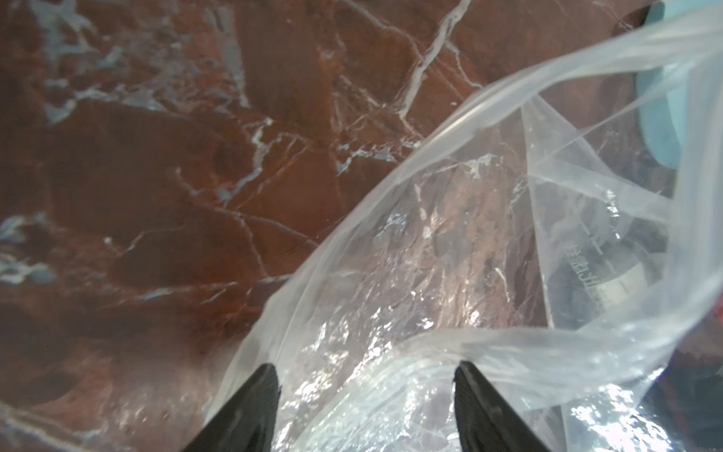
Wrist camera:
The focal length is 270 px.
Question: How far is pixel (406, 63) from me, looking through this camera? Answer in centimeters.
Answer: 12 centimeters

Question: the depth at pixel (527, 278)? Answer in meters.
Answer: 0.18 meters

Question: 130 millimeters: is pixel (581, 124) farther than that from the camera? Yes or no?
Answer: Yes

